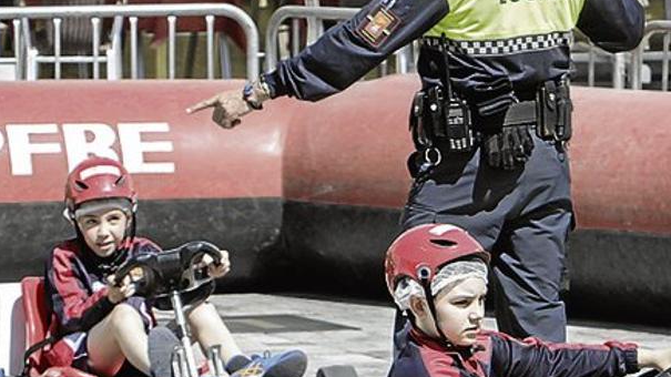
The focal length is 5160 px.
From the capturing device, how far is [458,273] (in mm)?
11630

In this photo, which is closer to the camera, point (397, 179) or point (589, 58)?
point (397, 179)

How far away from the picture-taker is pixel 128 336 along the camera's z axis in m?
16.3

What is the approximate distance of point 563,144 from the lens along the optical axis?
1443cm

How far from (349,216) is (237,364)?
7.28 m

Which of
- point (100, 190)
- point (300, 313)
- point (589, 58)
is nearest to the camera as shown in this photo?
point (100, 190)

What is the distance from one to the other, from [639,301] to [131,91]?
315 centimetres

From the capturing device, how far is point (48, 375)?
16.6 m

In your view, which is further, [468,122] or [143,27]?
[143,27]

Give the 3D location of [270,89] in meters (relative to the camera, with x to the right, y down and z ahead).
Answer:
(-0.18, -0.27, 14.15)

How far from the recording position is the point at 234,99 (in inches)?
557

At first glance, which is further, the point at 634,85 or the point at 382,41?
the point at 634,85

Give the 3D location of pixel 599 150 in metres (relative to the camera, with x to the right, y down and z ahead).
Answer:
(1.15, -0.17, 22.39)

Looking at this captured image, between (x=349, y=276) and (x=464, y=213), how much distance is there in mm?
9970

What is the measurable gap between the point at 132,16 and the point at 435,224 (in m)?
12.1

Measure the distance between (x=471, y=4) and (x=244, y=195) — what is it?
1025cm

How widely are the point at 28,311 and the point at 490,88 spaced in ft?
11.0

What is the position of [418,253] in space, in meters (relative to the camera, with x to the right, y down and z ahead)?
(0.19, 0.15, 11.69)

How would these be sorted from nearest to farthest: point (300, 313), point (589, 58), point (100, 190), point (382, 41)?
point (382, 41) < point (100, 190) < point (300, 313) < point (589, 58)

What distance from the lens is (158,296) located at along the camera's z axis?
53.9 ft

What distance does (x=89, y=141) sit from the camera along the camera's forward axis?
23525 millimetres

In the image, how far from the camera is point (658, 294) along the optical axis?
22090 mm

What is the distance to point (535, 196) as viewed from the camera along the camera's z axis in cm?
1427
